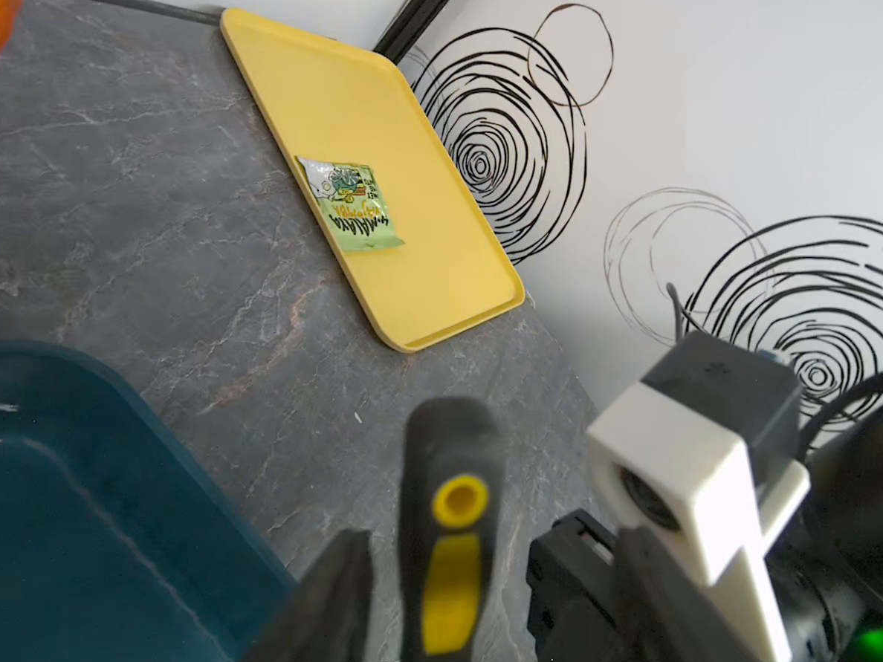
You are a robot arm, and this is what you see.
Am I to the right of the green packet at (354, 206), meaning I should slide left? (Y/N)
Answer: Y.
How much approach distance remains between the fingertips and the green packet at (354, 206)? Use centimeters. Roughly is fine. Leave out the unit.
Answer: 41
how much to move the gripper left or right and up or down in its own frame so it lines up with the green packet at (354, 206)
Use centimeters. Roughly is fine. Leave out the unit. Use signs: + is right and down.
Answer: [-14, 9]
